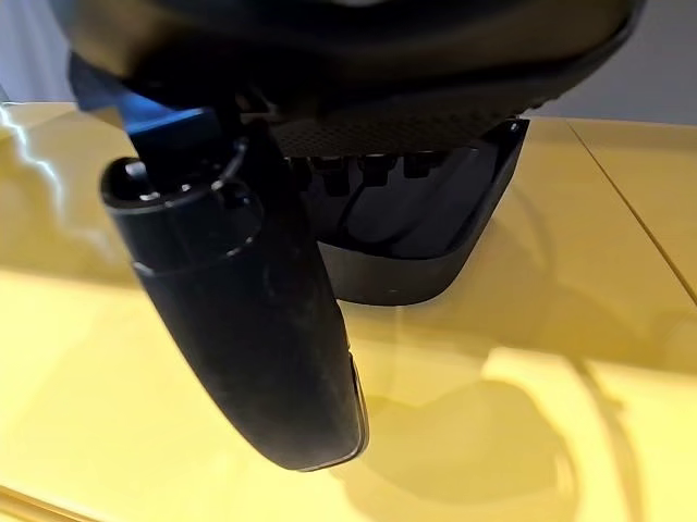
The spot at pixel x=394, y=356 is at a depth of 15.3 cm.
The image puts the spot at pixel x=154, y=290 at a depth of 5.5 cm.
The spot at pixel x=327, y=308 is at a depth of 6.6 cm.
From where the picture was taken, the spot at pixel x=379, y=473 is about 11.8 cm away.
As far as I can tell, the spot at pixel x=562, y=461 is 12.0 cm from the camera.
